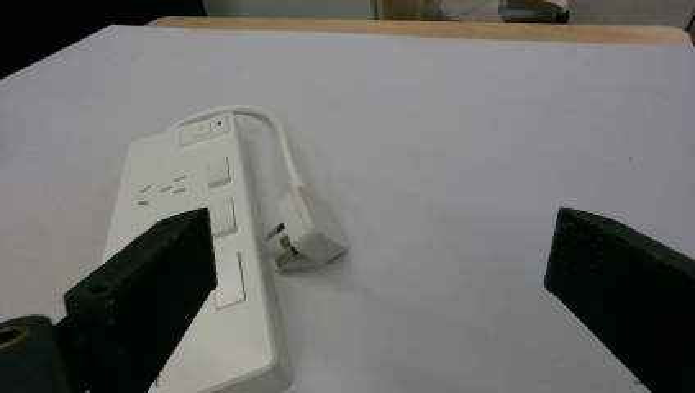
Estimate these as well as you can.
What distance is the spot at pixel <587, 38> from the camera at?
From the lens, the spot at pixel <587, 38> is about 14.5 inches away.

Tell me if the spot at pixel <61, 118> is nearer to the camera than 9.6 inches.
No.

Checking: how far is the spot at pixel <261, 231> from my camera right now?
The distance between the camera and the spot at pixel <261, 231> comes out to 8.4 inches.

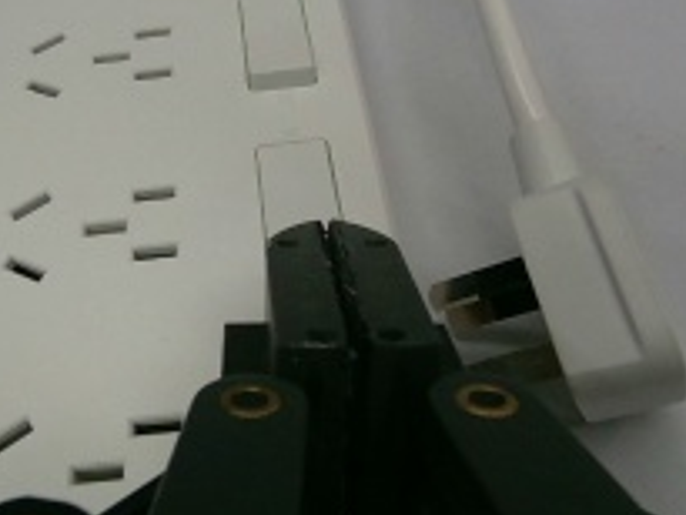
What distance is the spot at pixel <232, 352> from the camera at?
From the lens, the spot at pixel <232, 352> is about 3.4 inches away.

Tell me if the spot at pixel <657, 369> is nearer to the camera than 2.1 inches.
No.

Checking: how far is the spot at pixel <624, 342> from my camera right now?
The distance between the camera and the spot at pixel <624, 342> comes out to 4.3 inches.

